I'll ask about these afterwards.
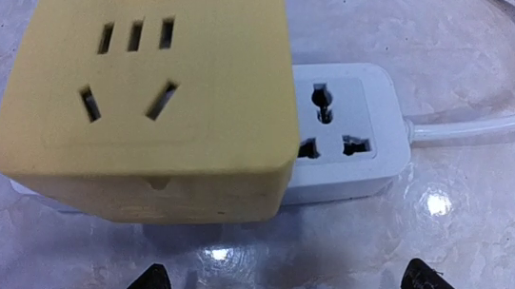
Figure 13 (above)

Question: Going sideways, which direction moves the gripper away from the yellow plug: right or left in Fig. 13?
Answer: Right

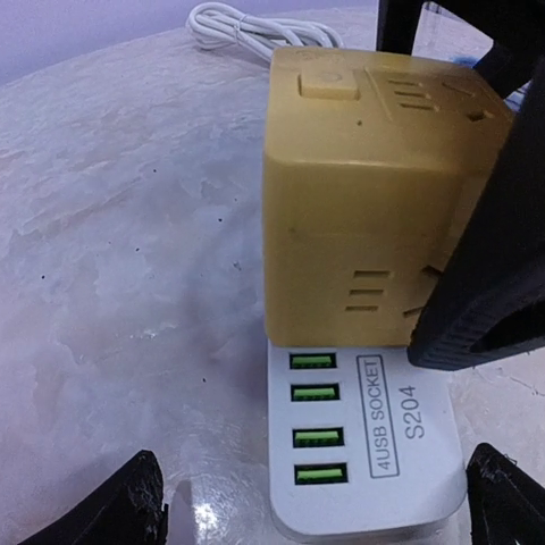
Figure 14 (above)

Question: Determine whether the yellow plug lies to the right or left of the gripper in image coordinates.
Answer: Right

